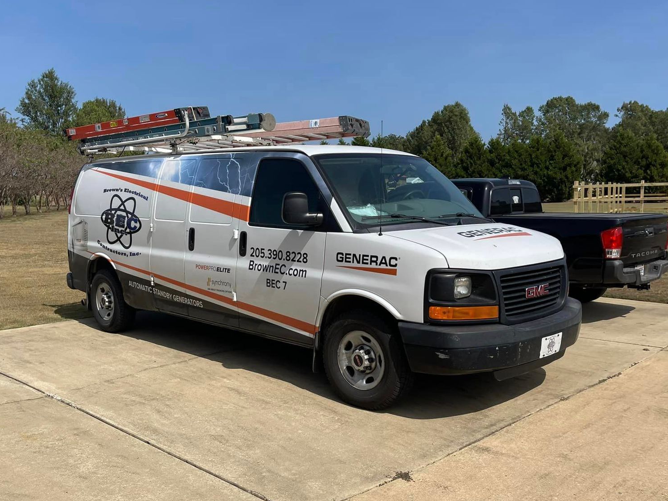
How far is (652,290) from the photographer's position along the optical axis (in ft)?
36.9

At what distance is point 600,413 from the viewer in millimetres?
5257

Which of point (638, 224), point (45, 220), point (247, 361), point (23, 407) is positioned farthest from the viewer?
point (45, 220)

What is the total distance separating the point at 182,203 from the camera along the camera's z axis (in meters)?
6.84

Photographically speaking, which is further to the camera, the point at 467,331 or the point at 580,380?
the point at 580,380

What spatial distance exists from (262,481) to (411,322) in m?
1.57

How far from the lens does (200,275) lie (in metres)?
6.63

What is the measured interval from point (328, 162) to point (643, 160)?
53166 mm

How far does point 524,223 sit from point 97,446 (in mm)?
6179

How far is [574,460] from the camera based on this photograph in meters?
4.37

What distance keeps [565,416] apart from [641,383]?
4.11 feet

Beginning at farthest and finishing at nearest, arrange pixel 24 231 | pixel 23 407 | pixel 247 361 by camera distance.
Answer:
pixel 24 231 → pixel 247 361 → pixel 23 407

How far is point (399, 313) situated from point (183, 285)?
274 centimetres

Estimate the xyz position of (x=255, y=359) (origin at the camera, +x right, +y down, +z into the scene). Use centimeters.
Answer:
(-80, 111, 687)

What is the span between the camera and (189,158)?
6.93 metres

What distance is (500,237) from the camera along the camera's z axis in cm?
540

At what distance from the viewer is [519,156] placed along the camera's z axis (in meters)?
55.1

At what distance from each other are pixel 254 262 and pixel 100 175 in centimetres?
304

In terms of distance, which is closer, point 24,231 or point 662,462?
point 662,462

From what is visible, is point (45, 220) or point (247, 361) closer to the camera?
point (247, 361)

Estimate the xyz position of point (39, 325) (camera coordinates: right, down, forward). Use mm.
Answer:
(-3733, 950, 8498)

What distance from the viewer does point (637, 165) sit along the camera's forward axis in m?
53.3

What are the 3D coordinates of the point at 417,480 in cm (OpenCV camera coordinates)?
(50, 138, 407)
